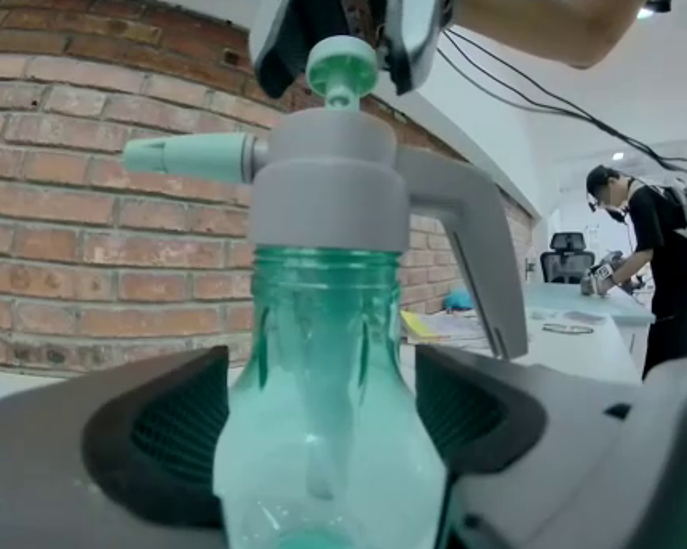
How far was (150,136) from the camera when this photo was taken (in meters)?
0.29

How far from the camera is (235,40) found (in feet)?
1.11

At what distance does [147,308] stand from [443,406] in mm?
429

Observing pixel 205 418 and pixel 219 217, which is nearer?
pixel 205 418

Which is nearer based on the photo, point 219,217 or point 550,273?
point 219,217

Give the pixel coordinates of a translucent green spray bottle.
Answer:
(323, 462)

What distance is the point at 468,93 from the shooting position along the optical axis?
2.552ft

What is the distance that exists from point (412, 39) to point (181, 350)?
1.602ft

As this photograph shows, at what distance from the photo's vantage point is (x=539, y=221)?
2294 millimetres

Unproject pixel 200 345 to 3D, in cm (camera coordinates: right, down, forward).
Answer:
(-25.1, 13.4, 38.9)

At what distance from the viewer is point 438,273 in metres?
0.91

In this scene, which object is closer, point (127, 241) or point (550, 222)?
point (127, 241)

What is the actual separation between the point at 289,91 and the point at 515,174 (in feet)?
4.76

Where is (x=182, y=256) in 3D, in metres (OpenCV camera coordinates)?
(-0.270, -0.023, 0.357)

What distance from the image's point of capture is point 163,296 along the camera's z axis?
34.3 cm

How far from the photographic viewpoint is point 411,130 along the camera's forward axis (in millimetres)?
745

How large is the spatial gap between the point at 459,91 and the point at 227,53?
83.1cm

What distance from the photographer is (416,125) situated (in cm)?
76.1
